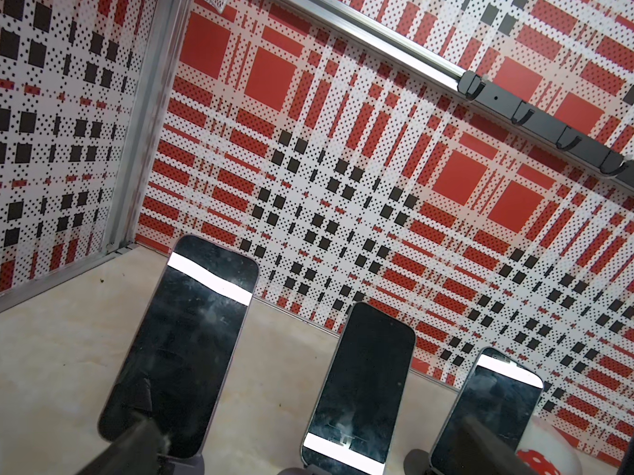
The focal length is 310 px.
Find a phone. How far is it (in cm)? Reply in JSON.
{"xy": [347, 440], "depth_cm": 26.4}
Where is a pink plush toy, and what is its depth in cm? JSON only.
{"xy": [545, 451], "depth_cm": 42.2}
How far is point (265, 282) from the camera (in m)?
0.65
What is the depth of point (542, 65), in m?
0.49
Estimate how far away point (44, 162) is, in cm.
39.3
